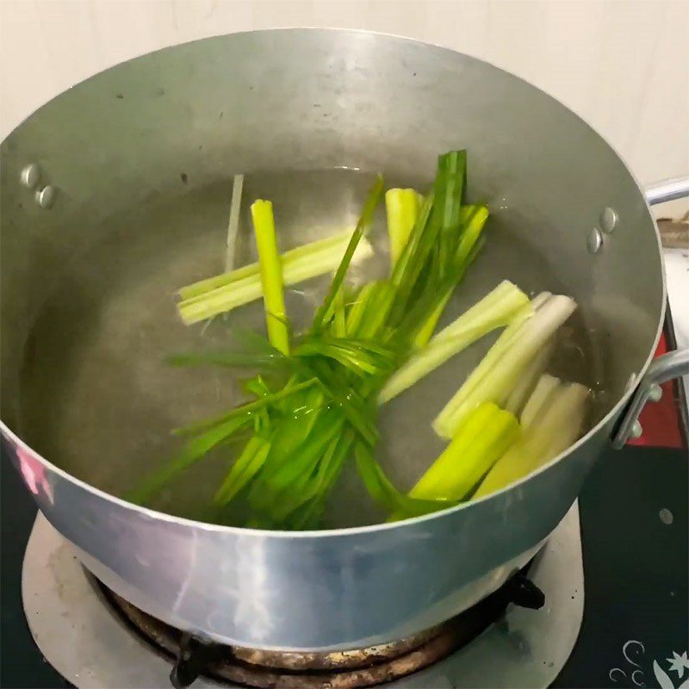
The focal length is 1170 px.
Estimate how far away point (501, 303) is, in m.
0.528
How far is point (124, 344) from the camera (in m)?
0.519
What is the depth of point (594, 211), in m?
0.494
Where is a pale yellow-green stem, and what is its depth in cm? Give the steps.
Position in the image: (270, 274)
Endpoints: (260, 200), (282, 353)
Span in the image = sqrt((282 - 260)^2 + (353 - 200)^2) = 155 px
Actual span: about 7.0 cm
Depth = focal length * actual span / span in the image = 1170 * 7.0 / 155 = 52.8 cm
